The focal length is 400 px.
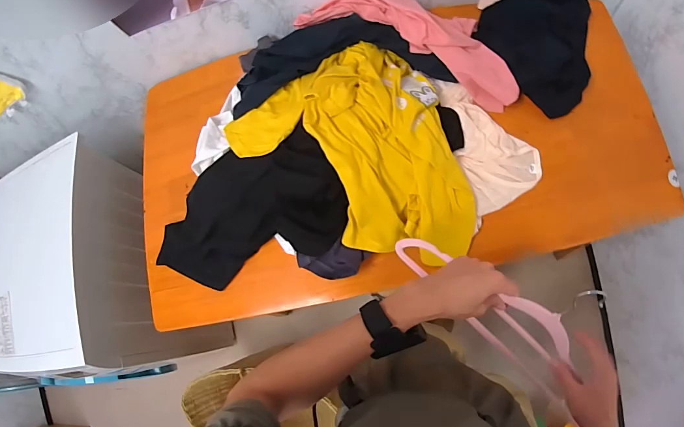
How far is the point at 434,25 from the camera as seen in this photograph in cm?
67.5

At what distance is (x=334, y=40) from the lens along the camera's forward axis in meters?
0.727

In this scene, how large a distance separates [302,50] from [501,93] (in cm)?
38.8

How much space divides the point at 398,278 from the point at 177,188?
0.504 m

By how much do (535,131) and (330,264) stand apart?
476 millimetres

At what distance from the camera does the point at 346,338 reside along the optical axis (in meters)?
0.411

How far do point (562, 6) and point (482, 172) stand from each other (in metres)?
0.441

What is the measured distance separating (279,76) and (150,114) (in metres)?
0.381

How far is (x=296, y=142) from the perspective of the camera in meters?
0.647

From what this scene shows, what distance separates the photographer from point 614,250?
112.5 centimetres

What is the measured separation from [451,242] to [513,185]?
0.167m

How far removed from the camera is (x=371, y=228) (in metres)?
0.651

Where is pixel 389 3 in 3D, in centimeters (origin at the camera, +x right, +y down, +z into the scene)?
(7.1, -40.6, 69.9)

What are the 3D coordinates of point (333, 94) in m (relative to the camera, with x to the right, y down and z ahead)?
(-0.020, -0.201, 0.667)

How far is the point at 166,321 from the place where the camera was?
771 millimetres

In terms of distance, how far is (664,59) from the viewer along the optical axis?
2.171 ft

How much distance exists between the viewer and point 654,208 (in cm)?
66.2

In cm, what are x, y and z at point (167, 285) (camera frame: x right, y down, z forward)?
(-37.1, 14.1, 77.2)
